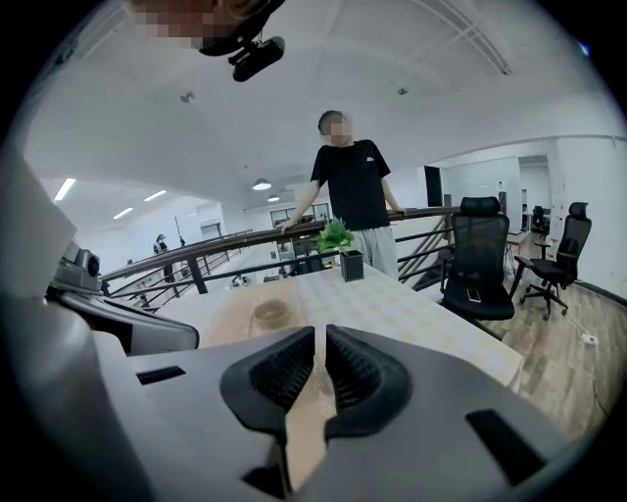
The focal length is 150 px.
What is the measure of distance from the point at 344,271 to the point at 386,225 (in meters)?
0.418

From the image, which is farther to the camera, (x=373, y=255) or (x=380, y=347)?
(x=373, y=255)

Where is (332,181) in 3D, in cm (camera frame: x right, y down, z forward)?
(9.1, -42.1, 83.6)

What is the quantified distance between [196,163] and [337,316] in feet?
12.692

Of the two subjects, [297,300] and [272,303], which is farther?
[297,300]

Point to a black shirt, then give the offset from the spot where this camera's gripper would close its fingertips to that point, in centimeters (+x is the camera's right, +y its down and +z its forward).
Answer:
(354,195), offset (21.4, -37.3, 69.0)

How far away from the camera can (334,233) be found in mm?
549

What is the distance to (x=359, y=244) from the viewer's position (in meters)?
0.818

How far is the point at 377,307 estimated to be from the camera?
435 millimetres

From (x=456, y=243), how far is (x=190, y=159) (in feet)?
13.981

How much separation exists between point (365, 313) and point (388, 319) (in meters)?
0.069

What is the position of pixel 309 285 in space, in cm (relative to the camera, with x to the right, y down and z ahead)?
(-3.8, 15.2, 66.4)

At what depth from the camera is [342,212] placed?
831 mm

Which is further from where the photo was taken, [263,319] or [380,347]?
[263,319]

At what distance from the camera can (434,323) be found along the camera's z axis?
0.309 metres

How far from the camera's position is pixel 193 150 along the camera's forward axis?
6.812 feet

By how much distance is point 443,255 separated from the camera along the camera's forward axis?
0.838 meters

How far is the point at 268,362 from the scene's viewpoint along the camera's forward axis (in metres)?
0.062
